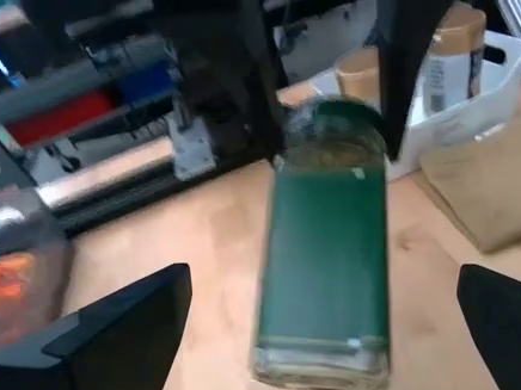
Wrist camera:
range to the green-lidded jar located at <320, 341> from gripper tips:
1.7 cm
